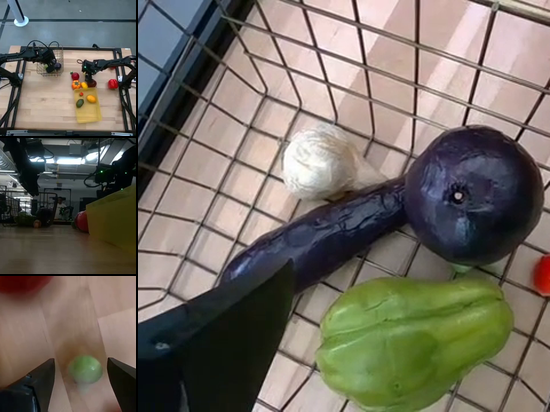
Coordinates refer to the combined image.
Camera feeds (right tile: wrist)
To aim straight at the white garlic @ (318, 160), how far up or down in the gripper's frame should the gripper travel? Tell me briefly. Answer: Estimate: 1.0 cm up.
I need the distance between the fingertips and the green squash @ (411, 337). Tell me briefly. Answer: 8.0 cm, roughly.
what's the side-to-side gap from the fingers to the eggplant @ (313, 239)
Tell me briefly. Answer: For the eggplant @ (313, 239): 5.7 cm to the left.
